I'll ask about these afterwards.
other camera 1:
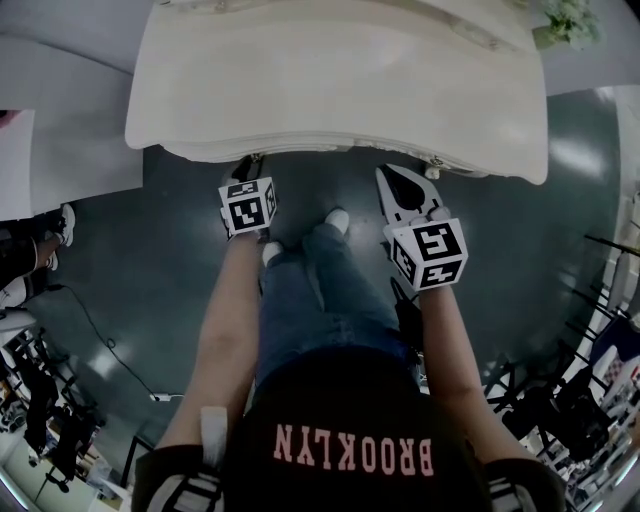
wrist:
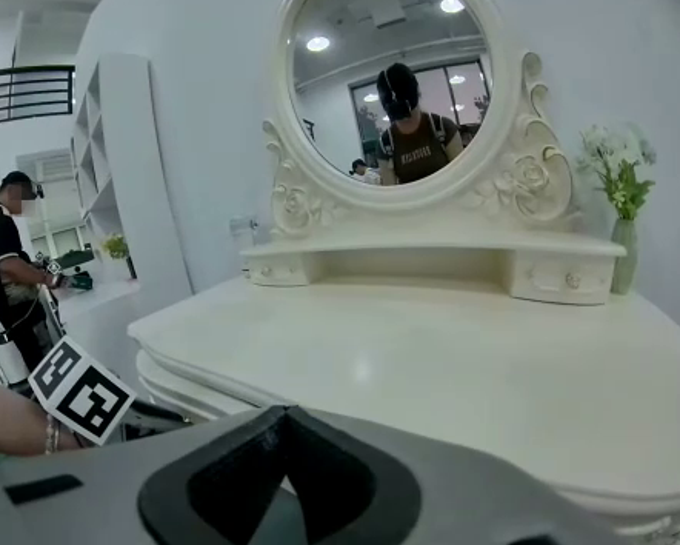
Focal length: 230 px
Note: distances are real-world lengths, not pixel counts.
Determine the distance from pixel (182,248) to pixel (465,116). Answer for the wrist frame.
approximately 116.1 centimeters

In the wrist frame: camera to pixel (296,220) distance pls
approximately 59.0 centimeters

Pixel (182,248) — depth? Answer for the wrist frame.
approximately 95.2 centimeters

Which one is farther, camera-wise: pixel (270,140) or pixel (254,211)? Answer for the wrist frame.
pixel (254,211)

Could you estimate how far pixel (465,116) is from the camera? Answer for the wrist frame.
approximately 41.8 centimeters

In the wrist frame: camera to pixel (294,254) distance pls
approximately 48.8 centimeters

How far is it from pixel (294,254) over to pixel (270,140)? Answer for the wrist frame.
approximately 32.5 centimeters

